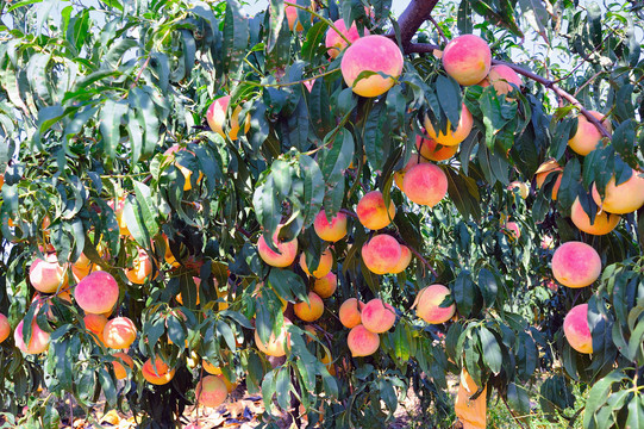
check: width of the peach located at <371, 62> < 100 mm? -> yes
How far is the peach located at <371, 62> from where the picture was taken, in mm? -> 1066
